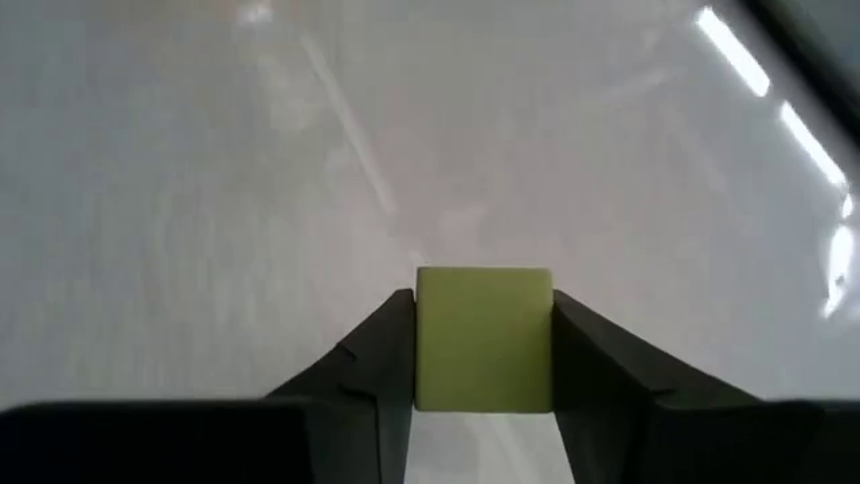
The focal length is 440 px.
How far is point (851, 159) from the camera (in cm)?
30.1
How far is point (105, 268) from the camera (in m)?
0.191
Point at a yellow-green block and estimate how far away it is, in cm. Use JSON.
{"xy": [485, 307], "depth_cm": 9.3}
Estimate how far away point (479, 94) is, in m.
0.261
